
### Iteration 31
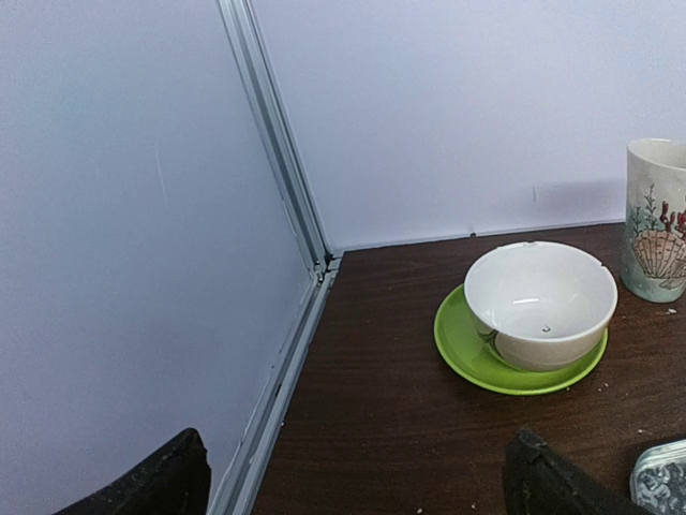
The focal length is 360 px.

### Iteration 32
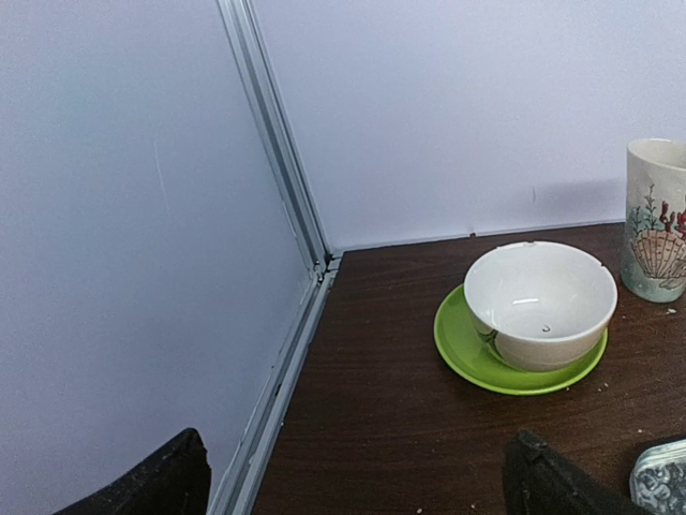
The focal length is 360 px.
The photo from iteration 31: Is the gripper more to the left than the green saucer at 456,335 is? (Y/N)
Y.

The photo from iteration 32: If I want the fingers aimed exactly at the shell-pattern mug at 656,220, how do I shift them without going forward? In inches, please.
Move 10.0 in to the right and 1.2 in up.

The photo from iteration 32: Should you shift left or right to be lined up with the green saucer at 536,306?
right

